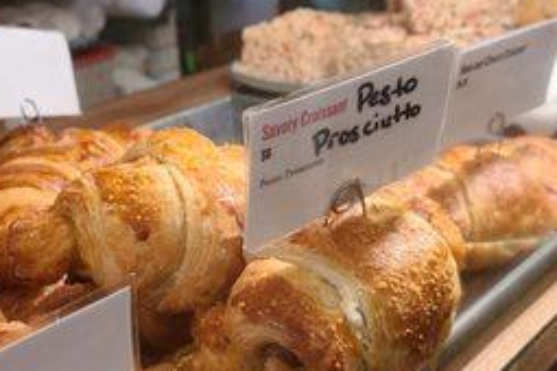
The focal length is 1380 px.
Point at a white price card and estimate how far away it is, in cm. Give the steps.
Location: (341, 140)
Endpoints: (247, 199), (455, 64)
Apparent size = sqrt((455 - 247)^2 + (199 - 64)^2) = 248 px
Actual size: about 10.3 cm
Depth = focal length * actual size / apparent size = 1380 * 10.3 / 248 = 57.3 cm
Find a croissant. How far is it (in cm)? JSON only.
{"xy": [320, 326], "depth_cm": 53.1}
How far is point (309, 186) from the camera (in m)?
0.565
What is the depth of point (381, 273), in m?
0.558
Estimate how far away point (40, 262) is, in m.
0.574
